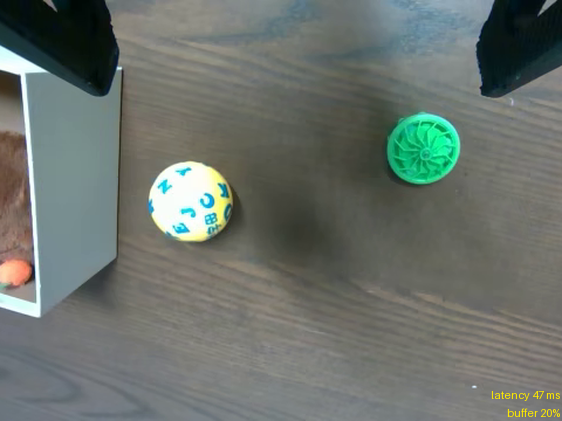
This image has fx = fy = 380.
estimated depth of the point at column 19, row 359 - 48.8 cm.
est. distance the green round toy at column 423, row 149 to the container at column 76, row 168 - 26.2 cm.
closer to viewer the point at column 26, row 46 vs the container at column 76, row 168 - The point at column 26, row 46.
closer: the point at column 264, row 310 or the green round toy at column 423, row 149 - The green round toy at column 423, row 149.
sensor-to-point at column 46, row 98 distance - 25.1 cm.
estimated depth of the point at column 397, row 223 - 32.2 cm.
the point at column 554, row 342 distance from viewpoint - 33.1 cm.
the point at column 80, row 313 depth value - 43.8 cm.
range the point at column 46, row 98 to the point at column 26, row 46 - 21.1 cm.
